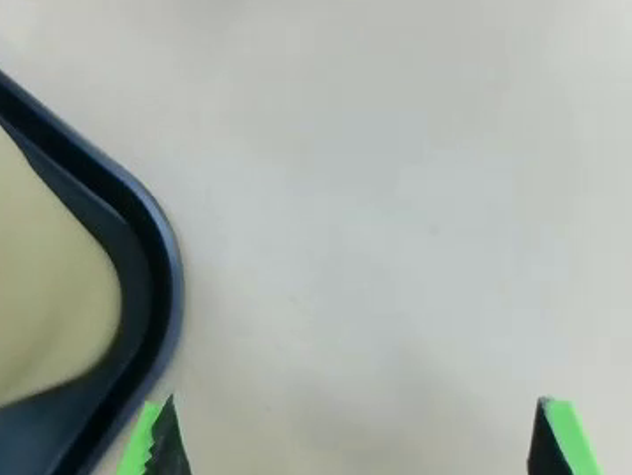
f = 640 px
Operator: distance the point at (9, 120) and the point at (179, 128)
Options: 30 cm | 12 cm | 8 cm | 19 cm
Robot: 8 cm
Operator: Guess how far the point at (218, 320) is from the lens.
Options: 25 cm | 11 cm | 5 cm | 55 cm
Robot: 25 cm
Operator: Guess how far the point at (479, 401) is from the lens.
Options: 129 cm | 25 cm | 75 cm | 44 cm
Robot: 25 cm
